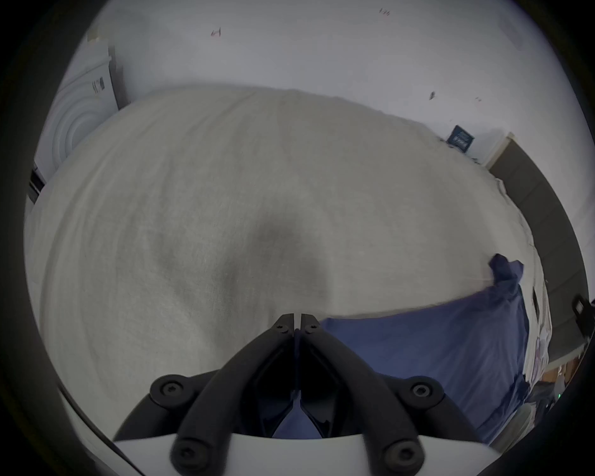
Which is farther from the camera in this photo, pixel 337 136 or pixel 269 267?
pixel 337 136

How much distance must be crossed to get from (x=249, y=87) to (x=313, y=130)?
1.562 feet

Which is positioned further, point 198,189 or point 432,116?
point 432,116

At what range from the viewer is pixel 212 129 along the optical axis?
0.916 feet

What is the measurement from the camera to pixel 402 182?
0.907 feet

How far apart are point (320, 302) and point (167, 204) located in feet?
0.680

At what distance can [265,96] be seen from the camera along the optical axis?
0.433 metres

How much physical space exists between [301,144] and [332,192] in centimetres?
12.1

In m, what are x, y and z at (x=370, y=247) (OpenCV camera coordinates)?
(0.082, 0.010, 0.193)

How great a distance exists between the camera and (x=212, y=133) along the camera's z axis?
0.272 m

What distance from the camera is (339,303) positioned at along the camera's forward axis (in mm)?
158

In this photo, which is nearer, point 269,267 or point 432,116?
point 269,267

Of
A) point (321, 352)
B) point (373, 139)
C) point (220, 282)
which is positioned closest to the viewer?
point (321, 352)

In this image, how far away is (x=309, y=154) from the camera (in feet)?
0.873

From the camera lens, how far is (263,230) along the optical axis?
184 millimetres

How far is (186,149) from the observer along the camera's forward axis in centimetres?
23.7

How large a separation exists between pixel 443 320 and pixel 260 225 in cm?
25.1

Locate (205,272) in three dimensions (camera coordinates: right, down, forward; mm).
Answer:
(-86, 32, 153)

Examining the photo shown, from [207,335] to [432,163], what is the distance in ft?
1.896

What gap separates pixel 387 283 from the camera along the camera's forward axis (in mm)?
174

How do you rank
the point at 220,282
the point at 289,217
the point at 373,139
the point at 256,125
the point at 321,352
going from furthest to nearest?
the point at 373,139 > the point at 256,125 > the point at 289,217 > the point at 220,282 > the point at 321,352

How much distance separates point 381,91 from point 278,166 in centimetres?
72.9

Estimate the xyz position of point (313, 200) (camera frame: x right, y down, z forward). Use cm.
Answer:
(2.0, -4.6, 21.4)
